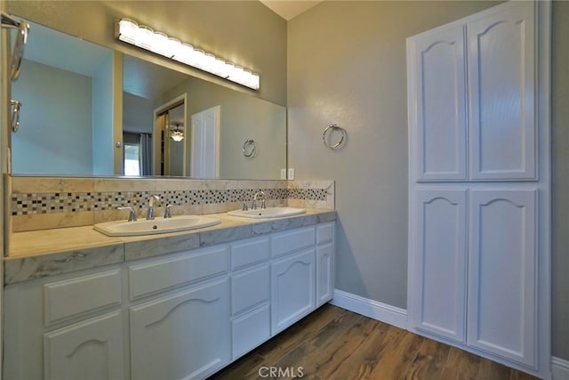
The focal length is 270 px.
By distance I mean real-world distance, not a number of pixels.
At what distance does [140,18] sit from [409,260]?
228 centimetres

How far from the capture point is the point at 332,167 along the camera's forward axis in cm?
222

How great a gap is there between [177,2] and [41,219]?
4.91ft

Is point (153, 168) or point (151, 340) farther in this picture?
point (153, 168)

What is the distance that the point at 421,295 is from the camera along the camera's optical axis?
1.77 meters

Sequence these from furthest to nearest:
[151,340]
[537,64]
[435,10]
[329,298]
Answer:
[329,298] > [435,10] > [537,64] > [151,340]

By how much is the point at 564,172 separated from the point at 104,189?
93.4 inches

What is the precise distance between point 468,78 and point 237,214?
1642mm

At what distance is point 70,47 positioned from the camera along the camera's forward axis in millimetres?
1341

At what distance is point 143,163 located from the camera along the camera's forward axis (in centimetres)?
160

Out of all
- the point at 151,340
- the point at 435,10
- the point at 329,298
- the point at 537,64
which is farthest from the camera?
the point at 329,298

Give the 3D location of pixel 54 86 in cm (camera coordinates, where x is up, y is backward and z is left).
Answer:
(50, -130, 112)

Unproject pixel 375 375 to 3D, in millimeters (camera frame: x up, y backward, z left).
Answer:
(-991, -1421, -486)

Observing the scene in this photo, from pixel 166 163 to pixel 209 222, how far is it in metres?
0.59

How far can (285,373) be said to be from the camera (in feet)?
4.69

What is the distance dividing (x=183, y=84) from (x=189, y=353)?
5.19 ft

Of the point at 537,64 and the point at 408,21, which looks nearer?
the point at 537,64

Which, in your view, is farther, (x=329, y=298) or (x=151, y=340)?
(x=329, y=298)

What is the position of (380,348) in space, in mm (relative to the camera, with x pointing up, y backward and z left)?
(-983, -1656, -599)

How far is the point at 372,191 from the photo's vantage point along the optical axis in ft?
6.57

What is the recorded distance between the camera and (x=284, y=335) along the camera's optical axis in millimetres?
1770

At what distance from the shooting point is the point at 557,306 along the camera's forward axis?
4.48ft

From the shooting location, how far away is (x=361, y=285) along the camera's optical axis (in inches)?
81.9
